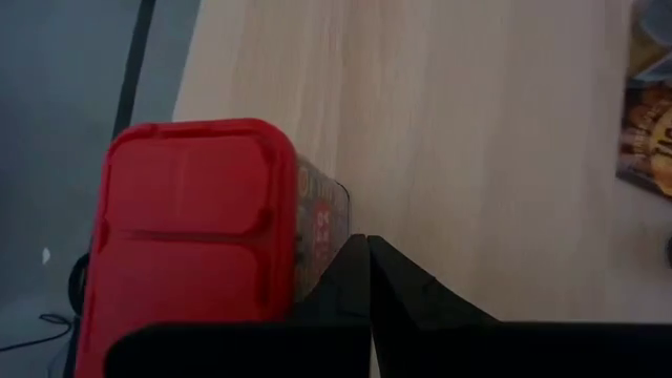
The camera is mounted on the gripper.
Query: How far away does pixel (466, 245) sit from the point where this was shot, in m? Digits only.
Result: 0.138
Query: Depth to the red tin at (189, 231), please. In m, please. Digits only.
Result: 0.075
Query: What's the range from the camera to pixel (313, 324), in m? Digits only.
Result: 0.036
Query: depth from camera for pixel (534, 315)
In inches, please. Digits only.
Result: 5.1
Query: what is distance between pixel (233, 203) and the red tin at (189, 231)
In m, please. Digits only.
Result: 0.012
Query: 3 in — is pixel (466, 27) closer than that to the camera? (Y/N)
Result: N
